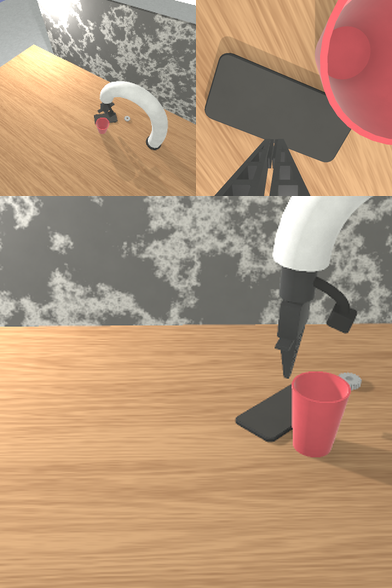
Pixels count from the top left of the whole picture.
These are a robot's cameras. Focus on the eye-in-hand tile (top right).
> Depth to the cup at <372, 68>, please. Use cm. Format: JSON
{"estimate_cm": 15.4}
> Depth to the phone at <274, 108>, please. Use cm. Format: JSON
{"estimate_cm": 17.2}
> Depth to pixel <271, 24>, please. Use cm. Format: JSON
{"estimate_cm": 15.7}
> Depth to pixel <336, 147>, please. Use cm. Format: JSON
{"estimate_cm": 18.5}
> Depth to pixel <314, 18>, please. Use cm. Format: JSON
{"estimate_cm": 15.7}
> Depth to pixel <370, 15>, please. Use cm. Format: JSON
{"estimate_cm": 12.4}
